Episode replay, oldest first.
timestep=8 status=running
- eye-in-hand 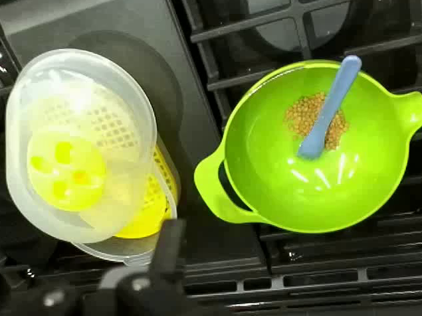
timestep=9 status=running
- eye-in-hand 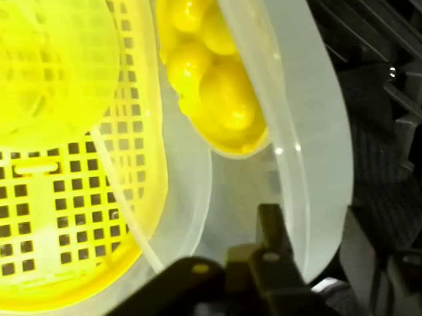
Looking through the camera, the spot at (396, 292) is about 13 centimetres away.
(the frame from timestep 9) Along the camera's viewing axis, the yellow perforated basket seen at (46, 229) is 28 centimetres out.
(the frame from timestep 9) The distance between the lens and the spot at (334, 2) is 46 centimetres.
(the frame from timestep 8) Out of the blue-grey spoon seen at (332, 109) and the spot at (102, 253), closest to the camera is the blue-grey spoon seen at (332, 109).
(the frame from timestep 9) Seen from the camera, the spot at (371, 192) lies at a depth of 41 centimetres.
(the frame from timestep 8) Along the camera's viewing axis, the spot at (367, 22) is 52 centimetres out.
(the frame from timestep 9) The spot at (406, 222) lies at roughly 41 centimetres from the camera.
